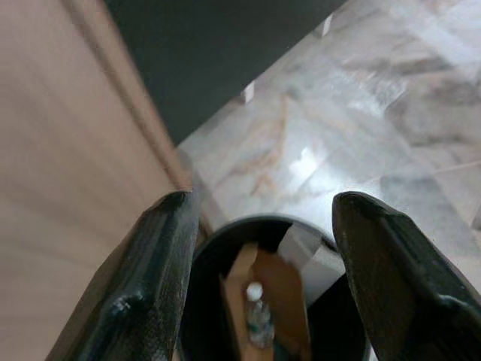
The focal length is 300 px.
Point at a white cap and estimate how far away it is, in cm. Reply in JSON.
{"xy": [254, 289], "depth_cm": 60.0}
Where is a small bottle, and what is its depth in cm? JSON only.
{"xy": [259, 319], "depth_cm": 61.3}
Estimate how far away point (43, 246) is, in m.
0.244
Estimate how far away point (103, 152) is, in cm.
23.5
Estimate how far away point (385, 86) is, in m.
0.996
